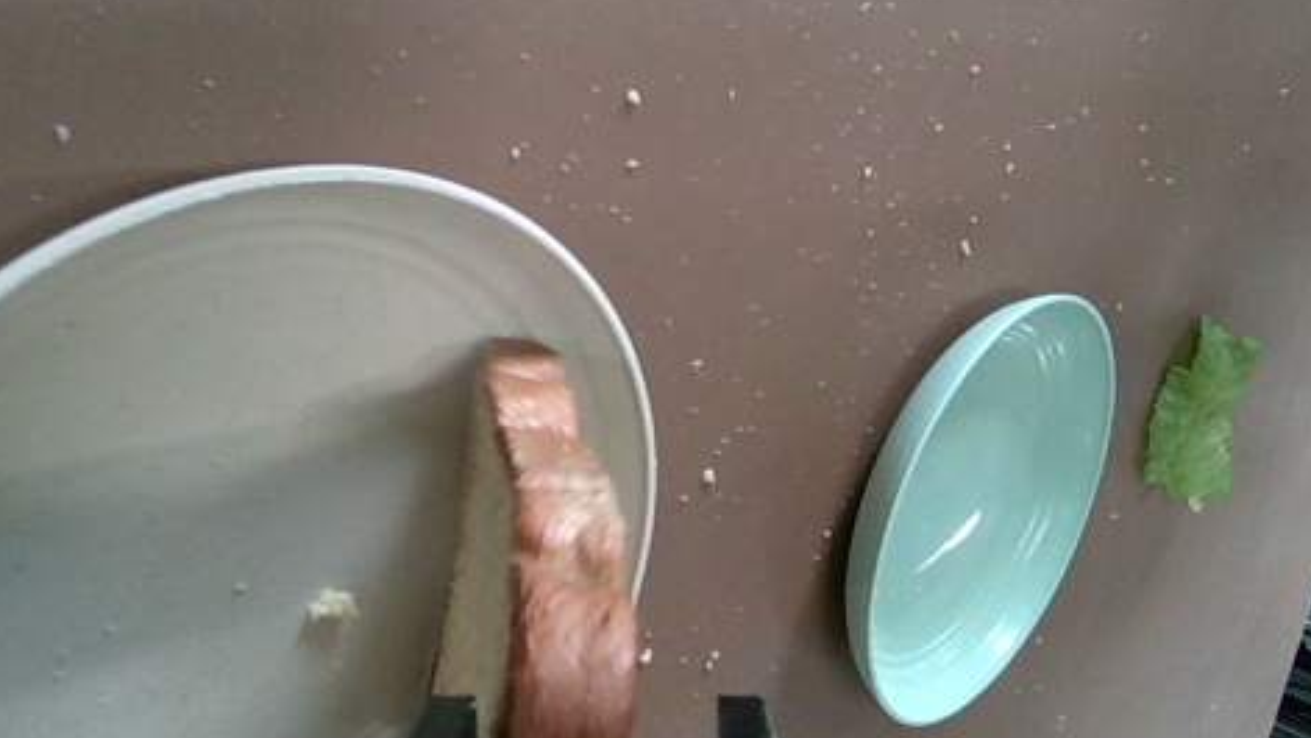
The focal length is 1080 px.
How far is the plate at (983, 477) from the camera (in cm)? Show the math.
Actual span ≈ 19.6 cm
Opposite edges: (894, 716), (1056, 295)
Span in the image = sqrt((1056 - 894)^2 + (716 - 295)^2) = 451 px
Depth = focal length * actual span / span in the image = 1080 * 19.6 / 451 = 46.9 cm
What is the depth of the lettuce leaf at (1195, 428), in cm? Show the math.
Actual span ≈ 11.8 cm
Opposite edges: (1181, 496), (1218, 325)
Span in the image = sqrt((1218 - 1181)^2 + (496 - 325)^2) = 175 px
Depth = focal length * actual span / span in the image = 1080 * 11.8 / 175 = 72.8 cm
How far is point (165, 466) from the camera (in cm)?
21.1
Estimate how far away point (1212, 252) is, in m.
0.658
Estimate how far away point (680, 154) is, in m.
0.306
